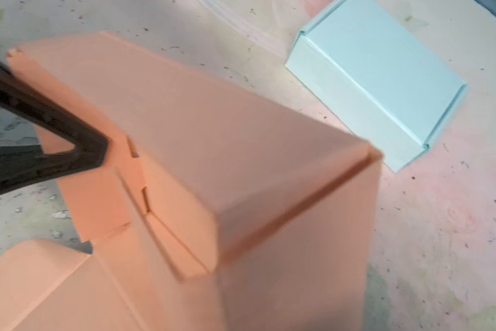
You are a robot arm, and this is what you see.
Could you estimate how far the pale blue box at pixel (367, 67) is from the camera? 0.336 metres
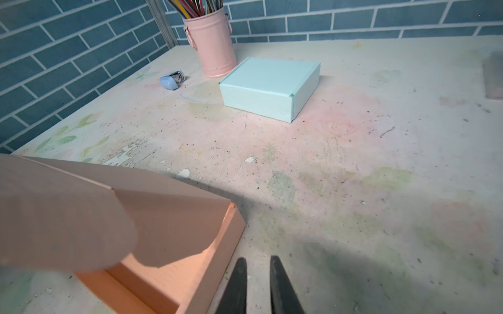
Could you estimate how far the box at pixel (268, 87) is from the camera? 0.284 metres
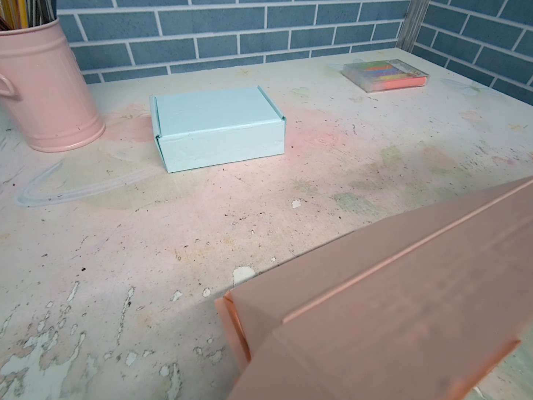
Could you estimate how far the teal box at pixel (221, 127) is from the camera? 0.287 metres
